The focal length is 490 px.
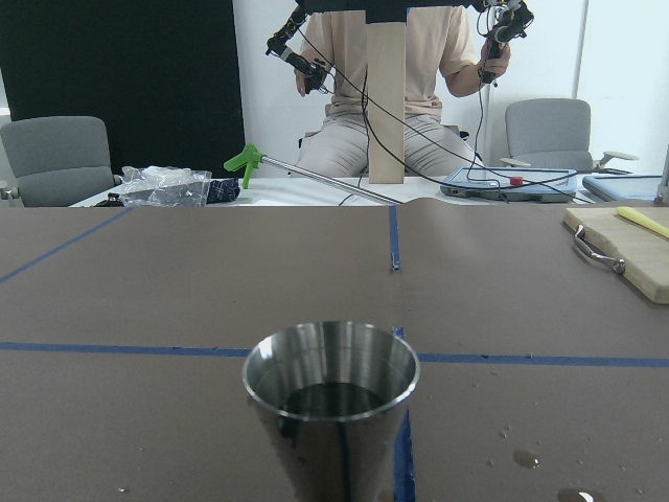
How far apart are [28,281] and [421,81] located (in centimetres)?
151.3

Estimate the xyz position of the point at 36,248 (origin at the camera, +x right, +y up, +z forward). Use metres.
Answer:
(-0.367, 0.007, 0.595)

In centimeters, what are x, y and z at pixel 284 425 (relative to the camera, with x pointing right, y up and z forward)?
(-1.2, -4.1, 11.6)

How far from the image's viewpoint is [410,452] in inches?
10.16

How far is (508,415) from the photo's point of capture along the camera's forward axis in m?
0.28

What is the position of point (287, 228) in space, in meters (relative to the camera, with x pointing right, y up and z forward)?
(-0.061, 0.033, 0.633)

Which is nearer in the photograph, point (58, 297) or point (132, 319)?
point (132, 319)

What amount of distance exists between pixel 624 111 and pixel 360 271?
2546mm

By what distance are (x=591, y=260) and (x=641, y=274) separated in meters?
0.07

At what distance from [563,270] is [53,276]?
0.52m

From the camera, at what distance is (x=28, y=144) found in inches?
86.68

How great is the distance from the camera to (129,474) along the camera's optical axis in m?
0.25

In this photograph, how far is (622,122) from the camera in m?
2.48

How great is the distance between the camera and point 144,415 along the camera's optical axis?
294mm

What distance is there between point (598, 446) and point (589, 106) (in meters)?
2.50

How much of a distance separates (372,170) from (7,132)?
1800mm

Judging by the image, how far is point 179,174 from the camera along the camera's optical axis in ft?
3.46

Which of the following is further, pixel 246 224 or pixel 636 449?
pixel 246 224

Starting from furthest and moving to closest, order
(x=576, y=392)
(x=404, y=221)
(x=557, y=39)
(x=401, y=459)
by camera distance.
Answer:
(x=557, y=39) > (x=404, y=221) > (x=576, y=392) > (x=401, y=459)

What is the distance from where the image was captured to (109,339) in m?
0.38

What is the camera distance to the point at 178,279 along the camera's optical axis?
1.602ft

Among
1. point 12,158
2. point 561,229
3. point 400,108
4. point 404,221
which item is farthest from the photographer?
point 12,158
